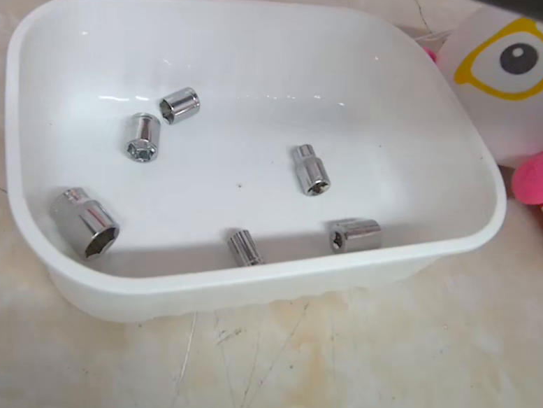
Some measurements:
| farther one between the point at (284, 199) and the point at (280, 374) | point at (284, 199) |
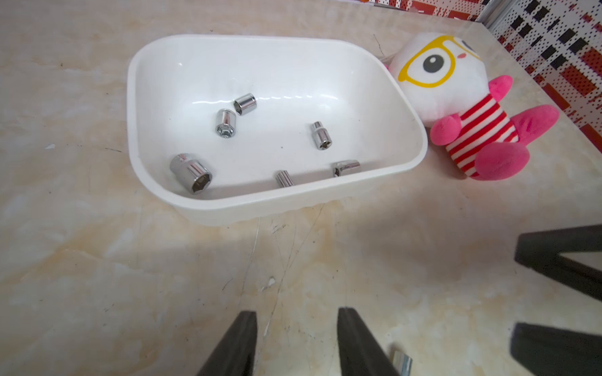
| farther one between the point at (113, 350) and the point at (43, 165) | point at (43, 165) |
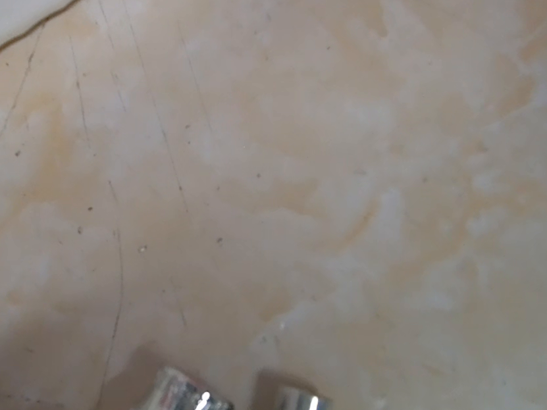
| farther one between the point at (519, 100) and the point at (195, 374) | point at (519, 100) |
